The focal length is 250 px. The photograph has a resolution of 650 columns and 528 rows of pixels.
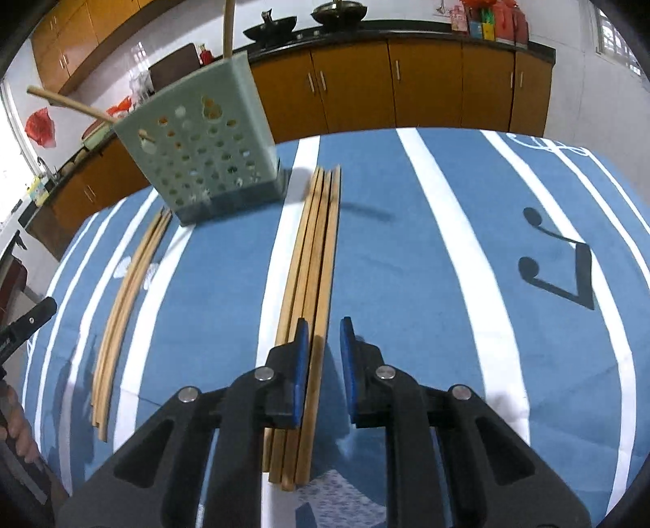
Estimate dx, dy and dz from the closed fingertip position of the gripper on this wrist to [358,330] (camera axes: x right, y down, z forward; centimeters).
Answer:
(2.0, 0.2, 1.5)

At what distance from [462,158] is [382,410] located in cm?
27.8

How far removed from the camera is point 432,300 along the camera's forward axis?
145 mm

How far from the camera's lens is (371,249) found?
18.0 cm

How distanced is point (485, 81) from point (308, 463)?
167.8 centimetres

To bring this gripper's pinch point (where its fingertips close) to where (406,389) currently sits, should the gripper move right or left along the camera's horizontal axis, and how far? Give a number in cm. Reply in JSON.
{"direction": "right", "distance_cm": 2.5}

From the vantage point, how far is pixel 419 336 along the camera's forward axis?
13.4 centimetres

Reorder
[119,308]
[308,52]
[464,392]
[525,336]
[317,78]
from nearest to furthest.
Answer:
[464,392] → [525,336] → [119,308] → [308,52] → [317,78]

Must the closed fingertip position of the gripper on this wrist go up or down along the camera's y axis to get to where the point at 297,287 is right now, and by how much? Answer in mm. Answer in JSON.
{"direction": "up", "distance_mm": 21}

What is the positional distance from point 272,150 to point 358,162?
0.095 meters

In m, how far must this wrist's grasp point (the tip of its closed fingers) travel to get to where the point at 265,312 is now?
0.054

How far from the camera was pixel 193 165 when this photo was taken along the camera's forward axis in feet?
0.639

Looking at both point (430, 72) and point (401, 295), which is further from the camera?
point (430, 72)

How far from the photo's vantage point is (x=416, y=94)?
104.2 cm

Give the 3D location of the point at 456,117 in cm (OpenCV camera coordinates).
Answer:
(77.5, -86.4, 112.4)

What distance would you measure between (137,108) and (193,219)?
0.141 m

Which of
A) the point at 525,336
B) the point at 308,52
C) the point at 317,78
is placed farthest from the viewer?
the point at 317,78

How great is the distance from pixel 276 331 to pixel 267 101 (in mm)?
1309

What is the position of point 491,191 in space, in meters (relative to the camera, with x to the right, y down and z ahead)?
(0.163, -0.071, 0.195)

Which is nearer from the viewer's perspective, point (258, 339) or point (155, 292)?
point (258, 339)

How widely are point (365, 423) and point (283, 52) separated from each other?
4.449 feet

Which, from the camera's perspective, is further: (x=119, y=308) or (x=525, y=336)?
(x=119, y=308)

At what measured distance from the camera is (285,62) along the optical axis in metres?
0.910

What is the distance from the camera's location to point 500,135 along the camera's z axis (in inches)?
10.50

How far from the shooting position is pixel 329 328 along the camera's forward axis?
148 mm

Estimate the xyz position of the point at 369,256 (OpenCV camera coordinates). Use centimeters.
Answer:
(3.3, -0.6, 17.6)

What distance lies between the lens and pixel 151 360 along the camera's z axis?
15.4 cm
